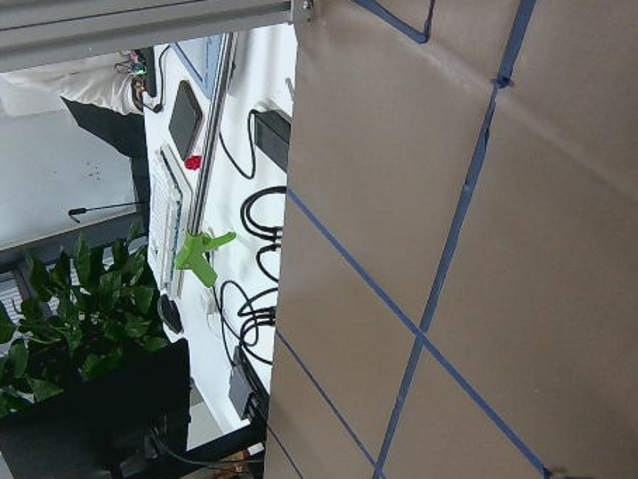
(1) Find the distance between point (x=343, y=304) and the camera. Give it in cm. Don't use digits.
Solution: Sixty-nine centimetres
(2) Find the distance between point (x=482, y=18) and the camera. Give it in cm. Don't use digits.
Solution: Forty-two centimetres
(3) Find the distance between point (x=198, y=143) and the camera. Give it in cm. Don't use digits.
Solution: One hundred thirteen centimetres
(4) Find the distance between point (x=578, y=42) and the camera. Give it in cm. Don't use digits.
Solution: Thirty-seven centimetres
